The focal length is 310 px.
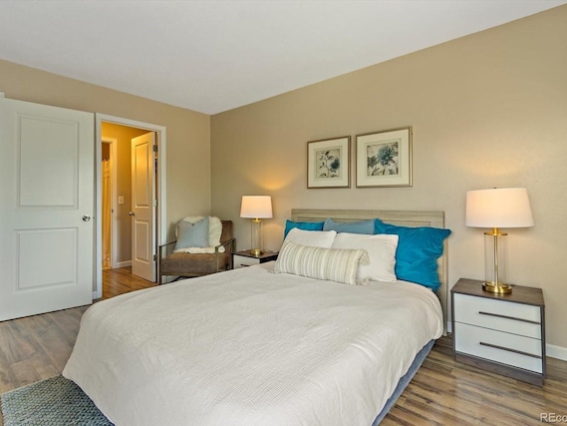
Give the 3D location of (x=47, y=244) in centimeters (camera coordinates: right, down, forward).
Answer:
(-237, 32, 318)

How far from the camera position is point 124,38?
2573 millimetres

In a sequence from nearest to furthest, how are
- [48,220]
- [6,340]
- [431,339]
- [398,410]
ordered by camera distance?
[398,410] < [431,339] < [6,340] < [48,220]

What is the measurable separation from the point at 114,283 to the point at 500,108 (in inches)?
186

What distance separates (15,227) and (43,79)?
5.01 ft

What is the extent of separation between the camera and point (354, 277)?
225 cm

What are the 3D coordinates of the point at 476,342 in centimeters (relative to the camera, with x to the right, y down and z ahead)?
(127, 85, 206)

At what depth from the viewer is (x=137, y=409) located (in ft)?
3.77

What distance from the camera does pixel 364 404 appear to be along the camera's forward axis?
1.18m

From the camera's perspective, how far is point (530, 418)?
5.13 ft

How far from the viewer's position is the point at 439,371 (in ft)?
6.66

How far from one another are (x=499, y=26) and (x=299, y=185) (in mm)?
2200

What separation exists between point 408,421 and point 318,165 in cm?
243

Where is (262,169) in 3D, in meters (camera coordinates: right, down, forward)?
(-0.27, -0.56, 4.02)

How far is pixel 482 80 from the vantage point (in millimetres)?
2417

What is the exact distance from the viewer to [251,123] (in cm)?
416

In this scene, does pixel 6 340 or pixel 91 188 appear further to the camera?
pixel 91 188

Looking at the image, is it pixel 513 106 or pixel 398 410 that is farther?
pixel 513 106

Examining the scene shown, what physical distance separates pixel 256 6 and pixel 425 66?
1.51 meters

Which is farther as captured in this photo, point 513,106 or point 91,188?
point 91,188

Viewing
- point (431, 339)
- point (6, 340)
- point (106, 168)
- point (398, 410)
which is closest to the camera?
point (398, 410)

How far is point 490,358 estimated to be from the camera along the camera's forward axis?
201 centimetres

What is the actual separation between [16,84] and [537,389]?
483cm
